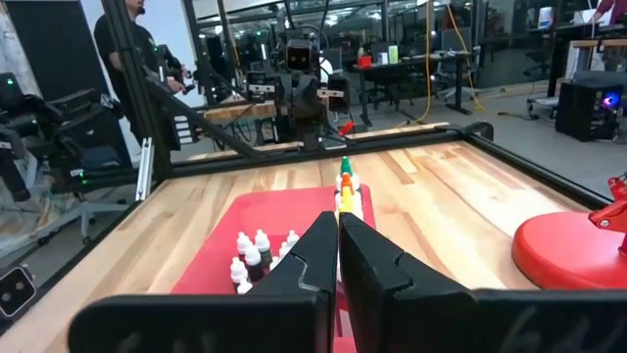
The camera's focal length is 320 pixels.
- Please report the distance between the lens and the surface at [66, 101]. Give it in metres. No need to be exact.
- 0.77 m
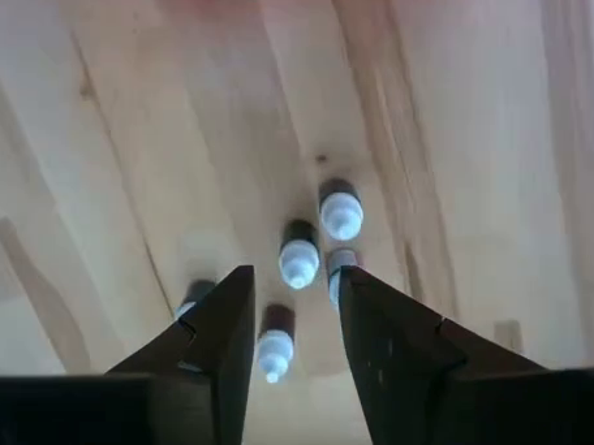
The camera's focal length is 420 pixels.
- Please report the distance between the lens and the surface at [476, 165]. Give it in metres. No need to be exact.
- 0.21 m
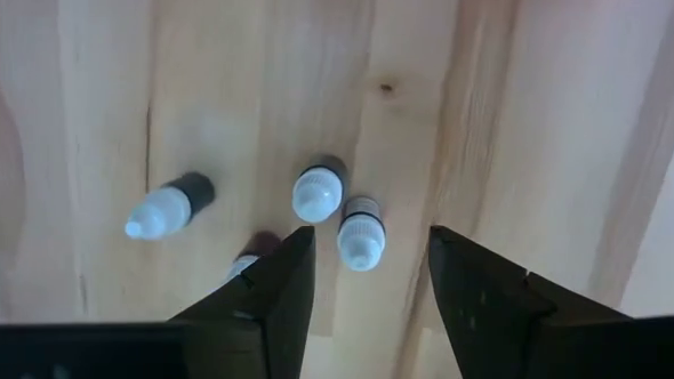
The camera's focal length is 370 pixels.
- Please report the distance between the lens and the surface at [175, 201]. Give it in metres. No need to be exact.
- 0.14 m
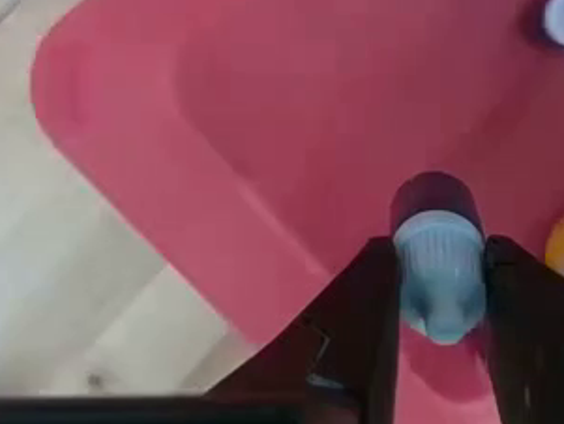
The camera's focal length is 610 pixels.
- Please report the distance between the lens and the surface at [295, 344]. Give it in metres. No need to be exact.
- 0.07 m
